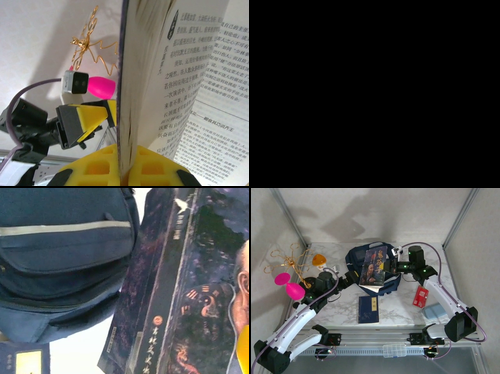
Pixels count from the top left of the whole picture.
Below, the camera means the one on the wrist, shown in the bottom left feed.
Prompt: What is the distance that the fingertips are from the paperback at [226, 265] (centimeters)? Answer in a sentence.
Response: The distance from the fingertips to the paperback at [226, 265] is 9.0 cm.

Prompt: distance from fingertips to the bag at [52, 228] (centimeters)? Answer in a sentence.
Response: The gap from the gripper tips to the bag at [52, 228] is around 23.9 cm.

